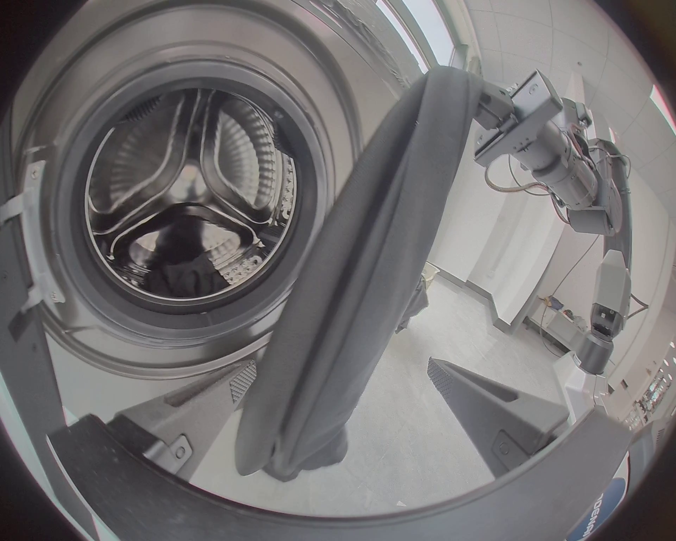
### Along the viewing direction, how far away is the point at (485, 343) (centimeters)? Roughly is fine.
102cm.

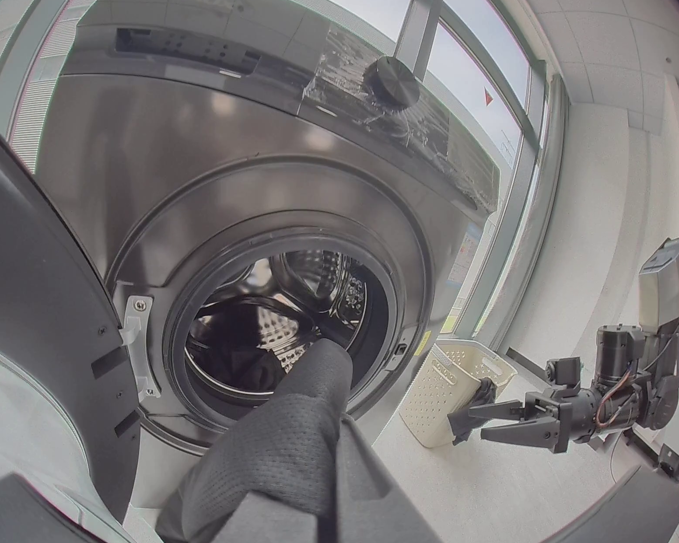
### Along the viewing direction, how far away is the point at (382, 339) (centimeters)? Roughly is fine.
35cm.

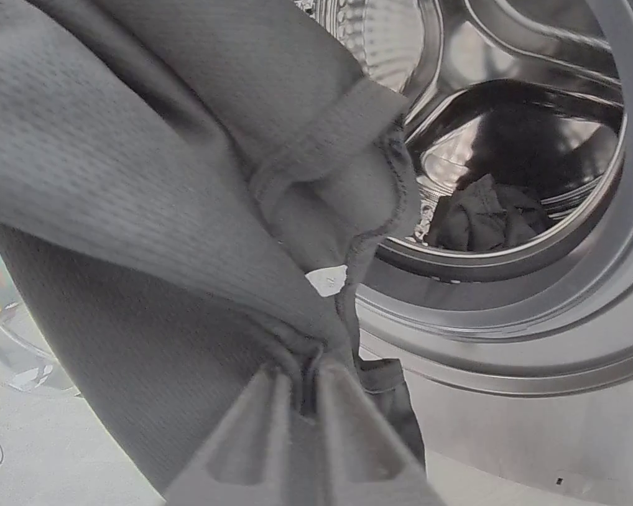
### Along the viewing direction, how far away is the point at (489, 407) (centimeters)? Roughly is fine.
28cm.

